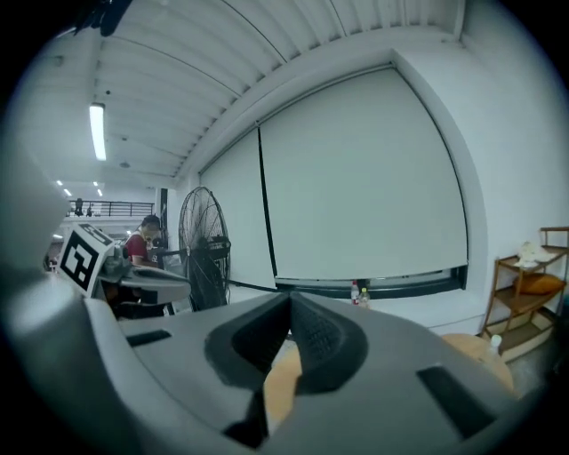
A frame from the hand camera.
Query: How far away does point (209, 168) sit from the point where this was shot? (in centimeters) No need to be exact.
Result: 220
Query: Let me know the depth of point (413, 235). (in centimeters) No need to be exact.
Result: 77
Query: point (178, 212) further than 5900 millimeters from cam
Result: No.
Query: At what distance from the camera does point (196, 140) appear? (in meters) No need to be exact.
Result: 1.92
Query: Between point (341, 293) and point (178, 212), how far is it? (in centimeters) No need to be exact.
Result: 370
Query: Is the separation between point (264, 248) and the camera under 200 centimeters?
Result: Yes.
